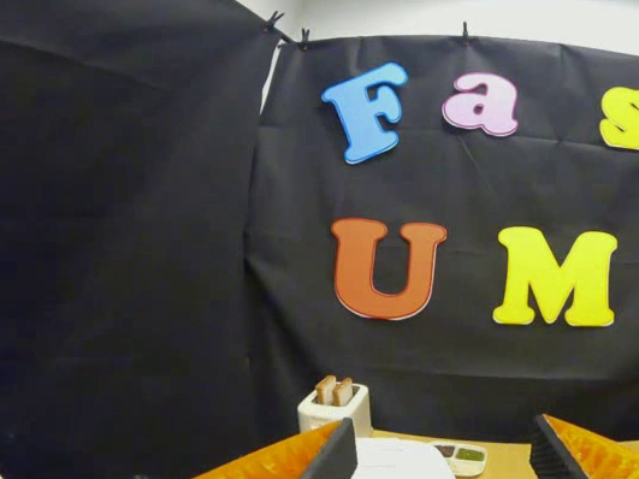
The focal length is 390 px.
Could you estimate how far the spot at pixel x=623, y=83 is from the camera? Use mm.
~755mm.
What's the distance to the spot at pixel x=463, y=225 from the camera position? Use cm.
~92.8cm.
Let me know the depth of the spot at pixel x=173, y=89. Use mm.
~885mm.
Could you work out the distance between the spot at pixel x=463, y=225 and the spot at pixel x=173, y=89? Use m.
~0.869m.
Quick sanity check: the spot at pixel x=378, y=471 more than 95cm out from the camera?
No.
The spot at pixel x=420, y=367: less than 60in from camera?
Yes.
